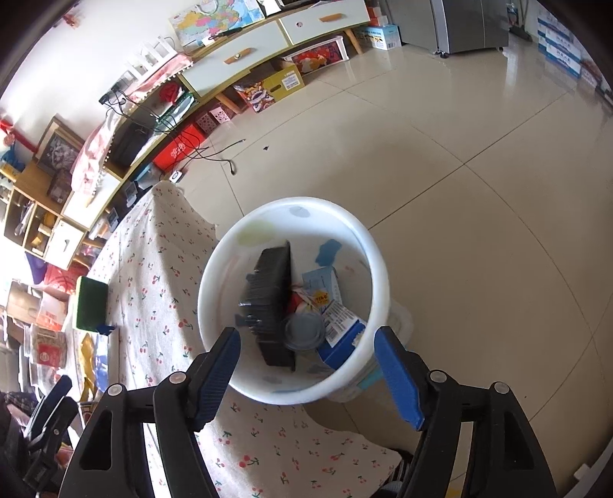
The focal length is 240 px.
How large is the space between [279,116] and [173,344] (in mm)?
939

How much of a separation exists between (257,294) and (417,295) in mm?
356

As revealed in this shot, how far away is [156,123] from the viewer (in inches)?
30.22

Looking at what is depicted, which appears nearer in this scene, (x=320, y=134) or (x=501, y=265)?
(x=501, y=265)

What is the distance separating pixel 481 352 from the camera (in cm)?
35.8

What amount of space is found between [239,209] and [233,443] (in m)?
0.65

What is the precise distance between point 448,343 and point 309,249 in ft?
1.10

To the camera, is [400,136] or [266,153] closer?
[400,136]

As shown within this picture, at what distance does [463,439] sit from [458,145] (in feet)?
2.44

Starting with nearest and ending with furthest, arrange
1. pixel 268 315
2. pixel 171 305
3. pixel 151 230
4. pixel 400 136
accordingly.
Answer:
pixel 268 315 < pixel 171 305 < pixel 151 230 < pixel 400 136

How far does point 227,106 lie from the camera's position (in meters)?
0.89

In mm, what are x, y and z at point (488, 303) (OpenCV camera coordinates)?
(374, 69, 381)

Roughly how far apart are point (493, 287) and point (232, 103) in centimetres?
123.1

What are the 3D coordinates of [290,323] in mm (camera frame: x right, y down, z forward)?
(-18, 54, 233)

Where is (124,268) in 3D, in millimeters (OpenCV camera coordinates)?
(-290, -2, 291)

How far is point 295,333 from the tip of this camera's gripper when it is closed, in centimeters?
10.6

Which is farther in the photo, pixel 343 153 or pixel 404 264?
pixel 343 153

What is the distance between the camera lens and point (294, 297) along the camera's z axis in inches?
10.04

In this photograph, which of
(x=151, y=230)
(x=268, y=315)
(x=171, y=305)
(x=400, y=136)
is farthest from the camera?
(x=400, y=136)

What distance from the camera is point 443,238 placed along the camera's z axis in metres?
0.46

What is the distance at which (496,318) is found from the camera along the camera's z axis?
1.198 ft

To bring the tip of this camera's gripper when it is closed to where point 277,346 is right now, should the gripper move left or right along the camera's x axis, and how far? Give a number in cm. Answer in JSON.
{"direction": "left", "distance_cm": 3.0}

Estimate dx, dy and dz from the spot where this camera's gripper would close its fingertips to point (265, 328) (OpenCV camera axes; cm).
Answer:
(-4.0, 1.8, 8.2)

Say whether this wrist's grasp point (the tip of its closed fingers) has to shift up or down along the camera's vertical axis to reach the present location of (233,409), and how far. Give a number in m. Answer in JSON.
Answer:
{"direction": "down", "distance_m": 0.093}

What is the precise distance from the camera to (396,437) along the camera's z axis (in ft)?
1.19

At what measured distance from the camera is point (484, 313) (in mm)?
379

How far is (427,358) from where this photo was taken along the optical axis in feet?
1.31
